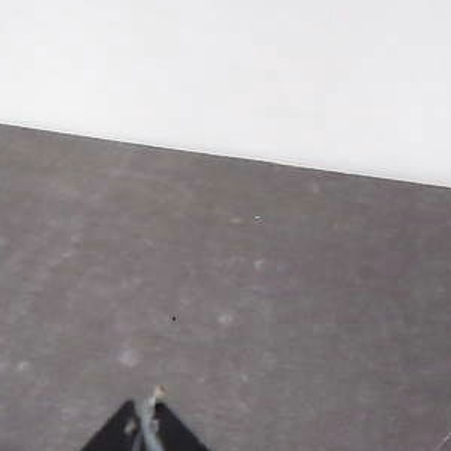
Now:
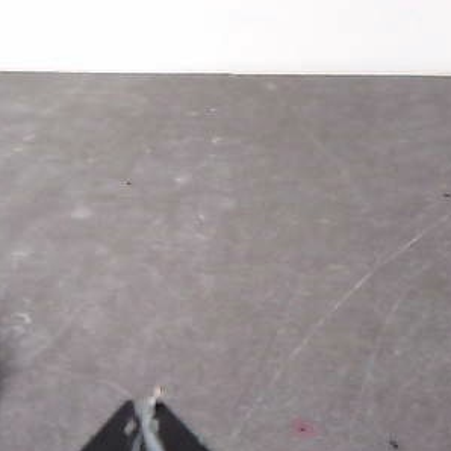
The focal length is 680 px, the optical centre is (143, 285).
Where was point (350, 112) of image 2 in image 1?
[391, 239]
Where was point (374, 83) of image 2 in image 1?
[417, 197]
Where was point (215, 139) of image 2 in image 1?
[258, 264]
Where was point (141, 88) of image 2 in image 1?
[186, 175]
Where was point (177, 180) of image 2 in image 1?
[221, 321]
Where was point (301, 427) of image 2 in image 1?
out of view
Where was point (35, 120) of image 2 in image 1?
[82, 212]
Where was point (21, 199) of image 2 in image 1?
[70, 329]
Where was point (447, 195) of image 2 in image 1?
out of view
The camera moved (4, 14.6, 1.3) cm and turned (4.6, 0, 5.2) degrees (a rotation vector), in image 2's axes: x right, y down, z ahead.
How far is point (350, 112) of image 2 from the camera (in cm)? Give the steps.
Same point in image 1: (391, 239)
Lens distortion: small
With the camera's turn undone = (391, 239) rotated by (-4.6, 0, -5.2) degrees = (387, 271)
Parallax in y = 271 - 112 = 159 px
Pixels from centre = 271 - 285 = -14 px
Depth = (focal length × move down - pixels from centre × move ahead) / parallax = (680 × 14.6 - (-14) × 1.3) / 159 = (9928 - (-18.2)) / 159 = 9946.2 / 159 = 62.6 cm
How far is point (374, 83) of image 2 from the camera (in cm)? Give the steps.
Same point in image 1: (417, 197)
Lens distortion: small
With the camera's turn undone = (417, 197) rotated by (-4.6, 0, -5.2) degrees = (408, 228)
Parallax in y = 228 - 83 = 145 px
Pixels from centre = 228 - 285 = -57 px
Depth = (focal length × move down - pixels from centre × move ahead) / parallax = (680 × 14.6 - (-57) × 1.3) / 145 = (9928 - (-74.1)) / 145 = 10002.1 / 145 = 69.0 cm
